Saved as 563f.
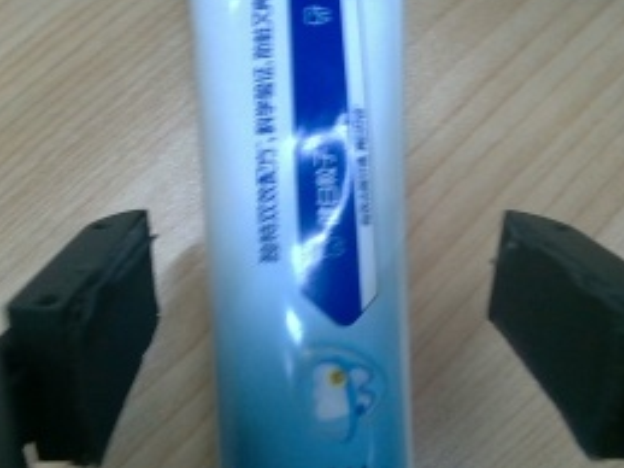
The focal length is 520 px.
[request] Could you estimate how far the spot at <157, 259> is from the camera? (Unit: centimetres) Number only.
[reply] 12.2
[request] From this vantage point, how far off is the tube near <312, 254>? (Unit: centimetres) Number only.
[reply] 9.4
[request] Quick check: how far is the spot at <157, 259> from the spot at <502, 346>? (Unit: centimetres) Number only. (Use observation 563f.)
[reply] 8.5
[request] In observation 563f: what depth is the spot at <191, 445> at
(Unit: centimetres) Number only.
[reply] 11.9
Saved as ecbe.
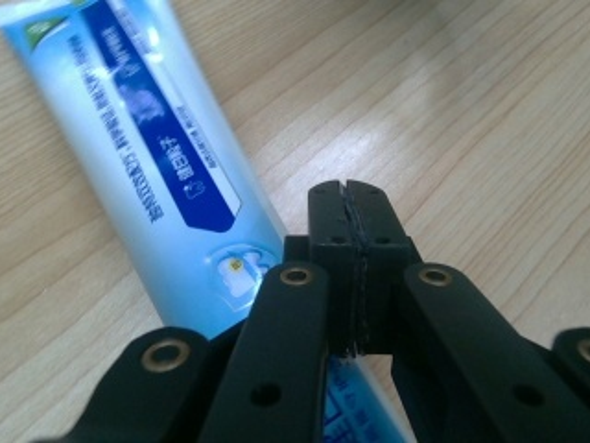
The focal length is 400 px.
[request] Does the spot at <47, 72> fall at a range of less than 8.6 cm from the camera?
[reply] no
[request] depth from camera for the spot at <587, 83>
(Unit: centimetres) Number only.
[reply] 15.5
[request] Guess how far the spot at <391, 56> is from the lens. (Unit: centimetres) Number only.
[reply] 15.6
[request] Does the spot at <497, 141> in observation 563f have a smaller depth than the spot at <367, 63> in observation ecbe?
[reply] yes
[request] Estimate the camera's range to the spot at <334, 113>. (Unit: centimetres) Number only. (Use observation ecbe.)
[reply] 14.7
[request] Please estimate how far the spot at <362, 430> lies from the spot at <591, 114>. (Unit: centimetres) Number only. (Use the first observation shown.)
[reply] 9.9
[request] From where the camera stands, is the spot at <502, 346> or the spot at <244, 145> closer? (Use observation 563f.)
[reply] spot at <244, 145>
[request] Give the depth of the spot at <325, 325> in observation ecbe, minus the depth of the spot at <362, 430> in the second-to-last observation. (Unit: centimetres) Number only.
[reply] -2.5
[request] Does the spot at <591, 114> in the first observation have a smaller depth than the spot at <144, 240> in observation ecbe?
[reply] no
